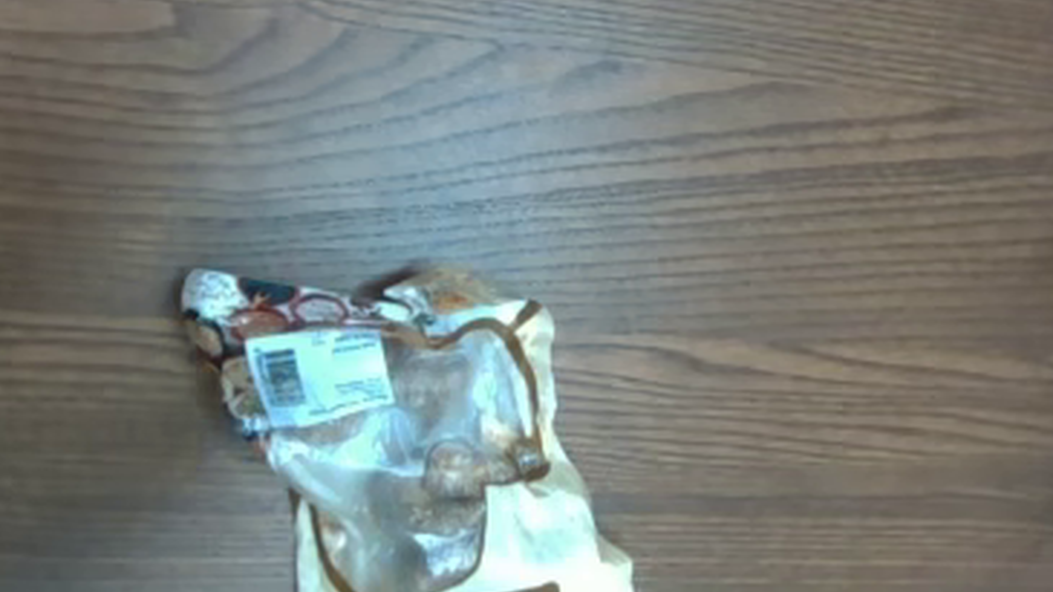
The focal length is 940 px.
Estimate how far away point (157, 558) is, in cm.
38.0
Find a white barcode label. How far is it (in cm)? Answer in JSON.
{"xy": [321, 371], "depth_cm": 34.9}
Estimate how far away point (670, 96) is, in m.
0.42
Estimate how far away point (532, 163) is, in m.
0.40
